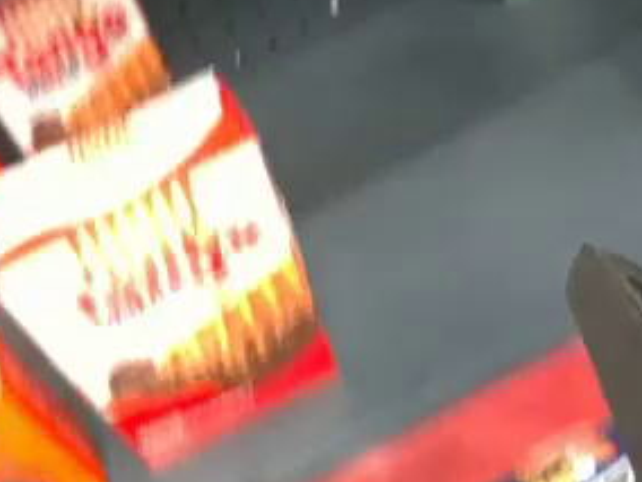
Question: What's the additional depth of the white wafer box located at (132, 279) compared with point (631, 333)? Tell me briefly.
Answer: Roughly 0.140 m farther from the camera.

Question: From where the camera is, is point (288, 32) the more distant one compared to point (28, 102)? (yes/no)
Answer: yes

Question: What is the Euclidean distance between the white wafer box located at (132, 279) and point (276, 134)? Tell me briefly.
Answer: Best guess: 0.253 m.

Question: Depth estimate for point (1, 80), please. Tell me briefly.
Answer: 0.395 m from the camera.

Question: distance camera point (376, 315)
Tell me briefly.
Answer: Around 0.366 m.

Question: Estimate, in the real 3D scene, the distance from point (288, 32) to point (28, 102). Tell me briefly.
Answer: I get 0.198 m.

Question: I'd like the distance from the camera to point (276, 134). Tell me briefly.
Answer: 0.486 m.

